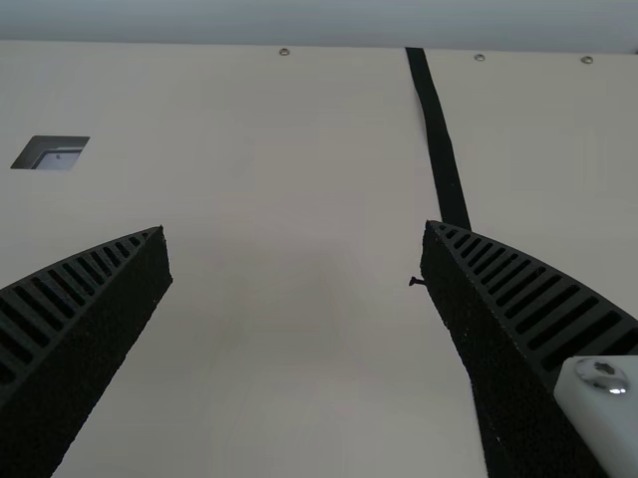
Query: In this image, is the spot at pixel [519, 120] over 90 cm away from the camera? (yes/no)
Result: No
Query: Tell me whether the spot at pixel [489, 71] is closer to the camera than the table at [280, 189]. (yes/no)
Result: No
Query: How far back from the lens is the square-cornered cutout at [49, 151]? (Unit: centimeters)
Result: 40.1 cm
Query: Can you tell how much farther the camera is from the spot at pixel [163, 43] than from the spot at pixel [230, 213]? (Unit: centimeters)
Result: 21.8 cm
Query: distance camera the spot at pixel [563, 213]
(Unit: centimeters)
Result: 35.1 cm
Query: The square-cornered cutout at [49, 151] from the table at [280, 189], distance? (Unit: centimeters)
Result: 25.0 cm
